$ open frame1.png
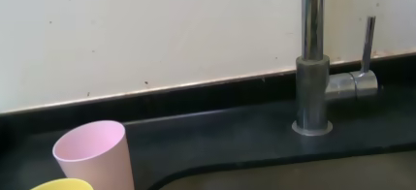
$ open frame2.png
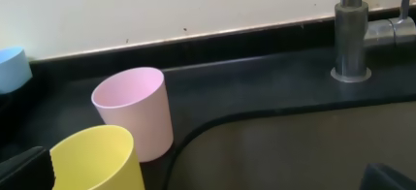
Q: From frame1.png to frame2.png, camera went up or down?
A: down
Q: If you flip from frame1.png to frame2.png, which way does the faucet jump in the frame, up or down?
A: up
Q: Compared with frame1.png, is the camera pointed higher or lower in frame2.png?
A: lower
